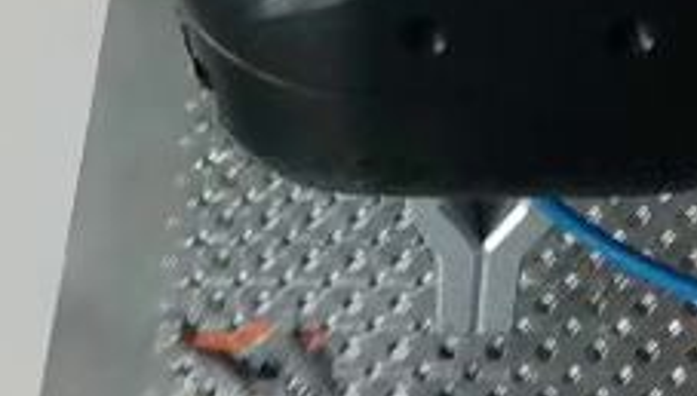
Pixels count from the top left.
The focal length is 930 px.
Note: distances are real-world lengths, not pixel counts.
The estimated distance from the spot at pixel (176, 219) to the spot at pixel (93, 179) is 4.7 centimetres.
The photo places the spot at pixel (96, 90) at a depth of 46.1 centimetres.
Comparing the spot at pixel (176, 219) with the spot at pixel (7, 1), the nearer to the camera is the spot at pixel (176, 219).
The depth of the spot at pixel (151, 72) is 46.1 centimetres.
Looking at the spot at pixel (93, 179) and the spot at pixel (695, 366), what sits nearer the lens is the spot at pixel (695, 366).
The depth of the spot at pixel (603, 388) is 36.0 centimetres.
